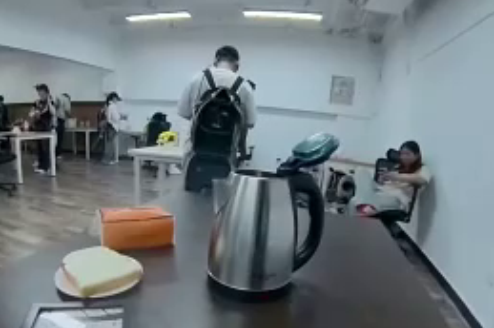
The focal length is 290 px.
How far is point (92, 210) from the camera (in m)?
2.76
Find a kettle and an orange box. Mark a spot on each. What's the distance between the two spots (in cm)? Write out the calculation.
Kettle: at (258, 229), depth ≈ 46.7 cm
Orange box: at (136, 225), depth ≈ 59.1 cm
Difference in the image plane ≈ 25.9 cm
Depth difference = 59.1 − 46.7 = 12.4 cm
Distance = √(difference in the image plane² + depth difference²) = √(25.9² + 12.4²) = 28.7 cm
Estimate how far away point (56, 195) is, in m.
3.04
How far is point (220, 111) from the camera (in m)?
1.77
